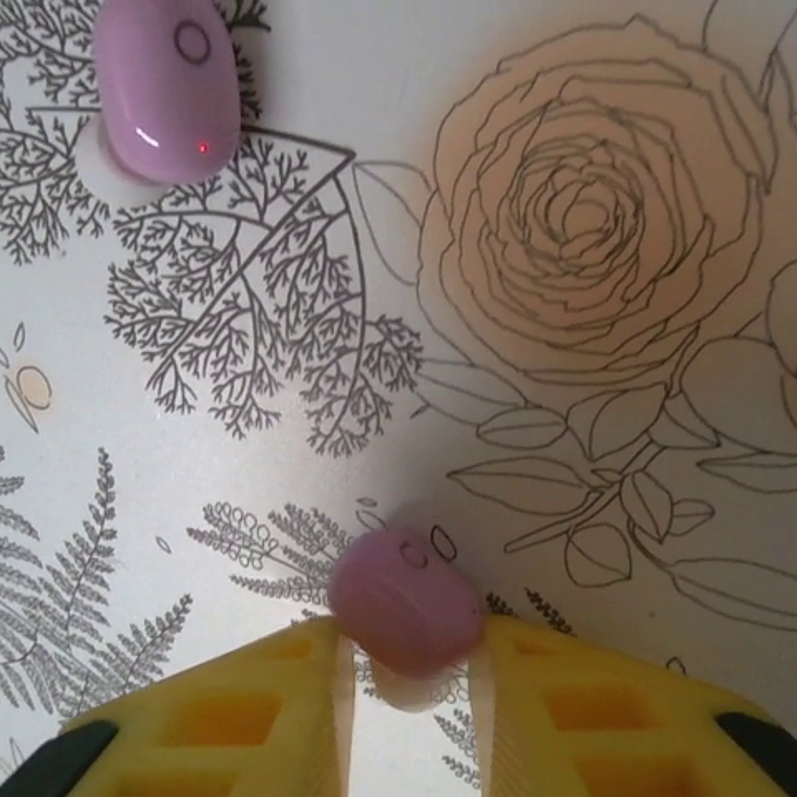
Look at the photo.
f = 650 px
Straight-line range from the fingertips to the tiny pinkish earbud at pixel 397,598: 0.5 in.
